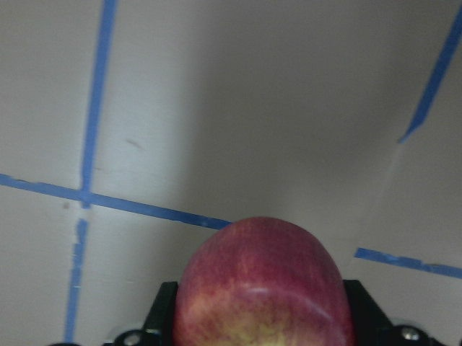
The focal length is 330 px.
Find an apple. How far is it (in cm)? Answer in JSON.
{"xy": [262, 284], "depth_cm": 12.0}
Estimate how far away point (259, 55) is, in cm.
24.5
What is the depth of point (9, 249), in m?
0.30
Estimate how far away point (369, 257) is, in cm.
29.2
